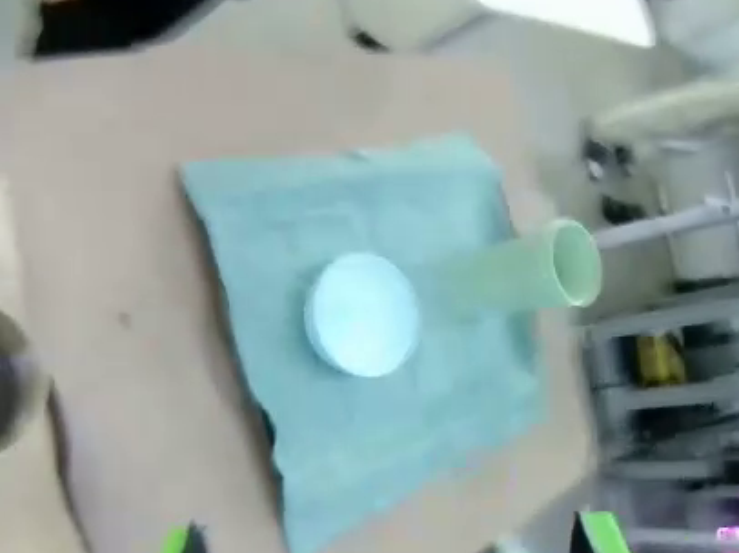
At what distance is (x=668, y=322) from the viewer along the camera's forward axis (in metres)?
2.178

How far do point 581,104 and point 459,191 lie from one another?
225.8 centimetres

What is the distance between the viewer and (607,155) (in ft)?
9.152

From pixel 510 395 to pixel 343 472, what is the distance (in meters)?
0.250

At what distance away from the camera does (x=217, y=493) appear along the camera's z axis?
0.542 metres

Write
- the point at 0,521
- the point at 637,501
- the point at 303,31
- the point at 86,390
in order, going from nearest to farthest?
1. the point at 0,521
2. the point at 86,390
3. the point at 303,31
4. the point at 637,501

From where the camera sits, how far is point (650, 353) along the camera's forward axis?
2.393 meters

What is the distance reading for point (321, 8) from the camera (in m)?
1.856

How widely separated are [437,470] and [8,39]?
51.61 inches

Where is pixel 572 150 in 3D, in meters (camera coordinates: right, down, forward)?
(0.839, -0.545, 2.658)

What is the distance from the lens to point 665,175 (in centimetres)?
314.2

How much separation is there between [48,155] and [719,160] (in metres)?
3.798

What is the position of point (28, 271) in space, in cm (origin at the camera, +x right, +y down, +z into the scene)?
(-27.3, -1.0, 48.2)

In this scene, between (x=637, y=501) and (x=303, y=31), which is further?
(x=637, y=501)

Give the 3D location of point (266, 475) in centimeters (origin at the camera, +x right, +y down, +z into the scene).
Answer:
(-9.5, 17.7, 57.3)

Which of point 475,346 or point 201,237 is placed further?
point 475,346

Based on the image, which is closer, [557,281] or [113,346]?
[113,346]

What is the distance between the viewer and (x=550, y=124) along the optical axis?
102.06 inches

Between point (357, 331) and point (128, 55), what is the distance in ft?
1.101

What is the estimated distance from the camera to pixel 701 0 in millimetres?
3601

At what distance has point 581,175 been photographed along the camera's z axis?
2662 millimetres

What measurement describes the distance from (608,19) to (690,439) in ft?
5.435

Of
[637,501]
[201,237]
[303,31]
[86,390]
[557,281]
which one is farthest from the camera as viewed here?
[637,501]
